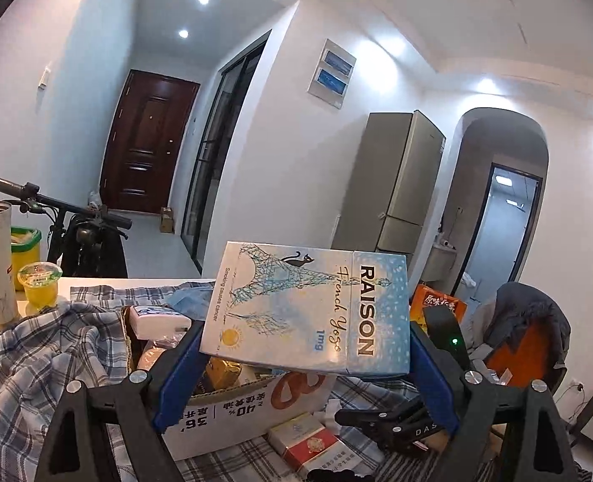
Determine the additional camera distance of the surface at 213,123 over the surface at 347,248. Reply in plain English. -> The distance from the camera to the surface at 213,123 exceeds that to the surface at 347,248 by 0.6 m.
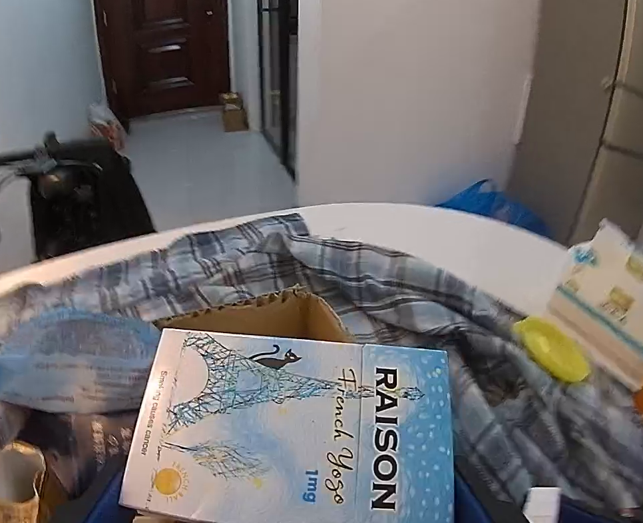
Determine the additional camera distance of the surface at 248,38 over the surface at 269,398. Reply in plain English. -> The distance from the camera to the surface at 248,38 exceeds that to the surface at 269,398 by 2.8 m.
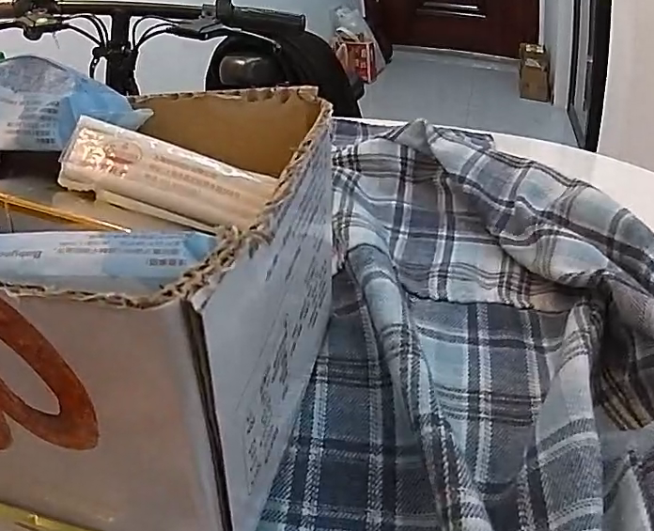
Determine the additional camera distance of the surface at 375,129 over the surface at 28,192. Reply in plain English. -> The distance from the camera to the surface at 375,129 exceeds that to the surface at 28,192 by 0.3 m.
